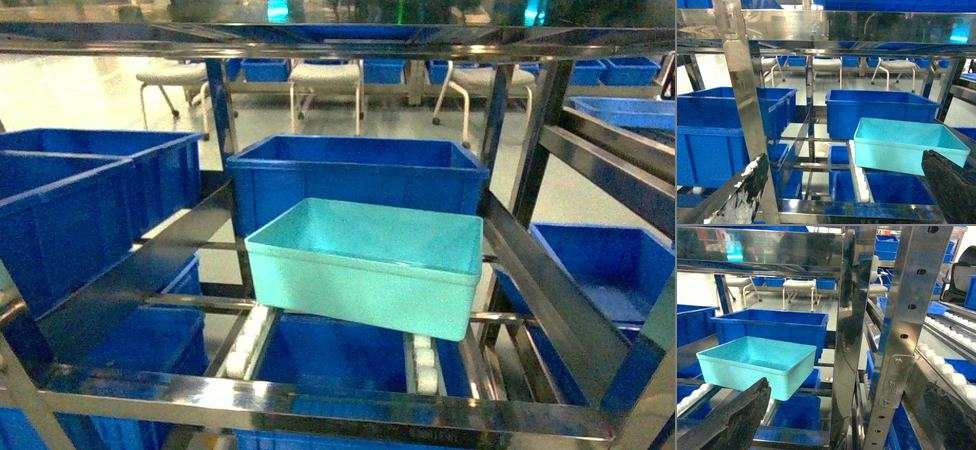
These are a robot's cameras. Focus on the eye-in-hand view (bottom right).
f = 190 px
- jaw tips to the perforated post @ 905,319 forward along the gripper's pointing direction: 19.1 centimeters.
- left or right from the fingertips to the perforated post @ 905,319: Right.
